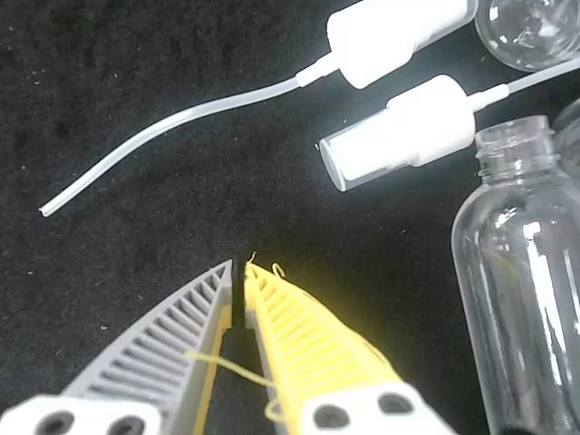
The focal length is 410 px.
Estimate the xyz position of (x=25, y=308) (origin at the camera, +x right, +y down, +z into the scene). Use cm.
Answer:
(-10.4, 4.1, 17.1)

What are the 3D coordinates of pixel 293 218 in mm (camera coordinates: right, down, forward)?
(6, 3, 169)

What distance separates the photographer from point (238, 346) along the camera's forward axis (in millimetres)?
177

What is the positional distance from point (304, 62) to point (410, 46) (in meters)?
0.041

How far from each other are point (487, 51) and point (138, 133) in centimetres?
14.2

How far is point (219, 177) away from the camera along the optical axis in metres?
0.168

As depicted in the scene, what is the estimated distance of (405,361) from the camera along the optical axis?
6.68 inches

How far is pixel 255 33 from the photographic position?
0.167 metres

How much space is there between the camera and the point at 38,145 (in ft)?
0.562

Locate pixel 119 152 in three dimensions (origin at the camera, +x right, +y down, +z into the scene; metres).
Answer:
(-0.065, -0.024, 0.168)

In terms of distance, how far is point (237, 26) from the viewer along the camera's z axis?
16.7cm

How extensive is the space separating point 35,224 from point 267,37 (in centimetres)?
12.2

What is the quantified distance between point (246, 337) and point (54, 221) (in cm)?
9.3

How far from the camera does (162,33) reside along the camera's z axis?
168 mm

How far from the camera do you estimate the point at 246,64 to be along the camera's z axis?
6.55 inches

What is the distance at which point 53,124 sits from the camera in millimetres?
171

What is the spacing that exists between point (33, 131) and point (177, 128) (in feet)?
0.200

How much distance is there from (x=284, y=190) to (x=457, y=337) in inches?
3.66
